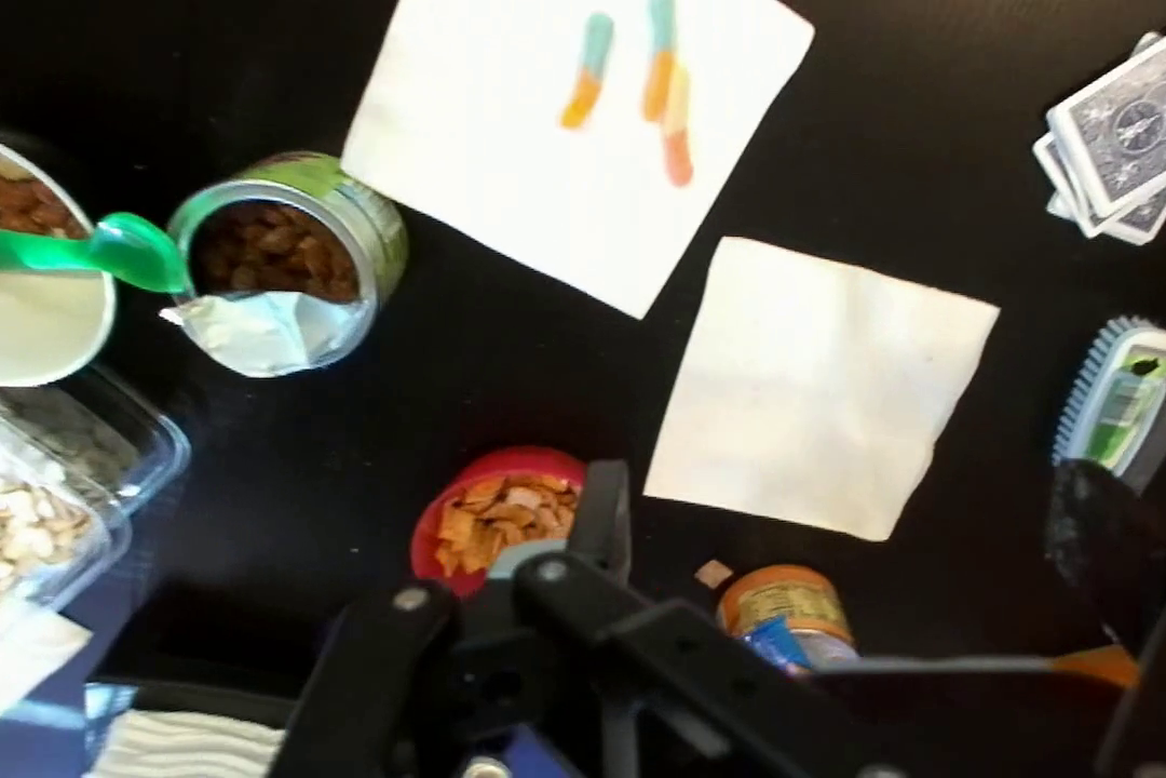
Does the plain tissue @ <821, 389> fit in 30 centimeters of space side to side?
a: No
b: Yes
b
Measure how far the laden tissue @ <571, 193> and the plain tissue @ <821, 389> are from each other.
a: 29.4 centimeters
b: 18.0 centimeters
b
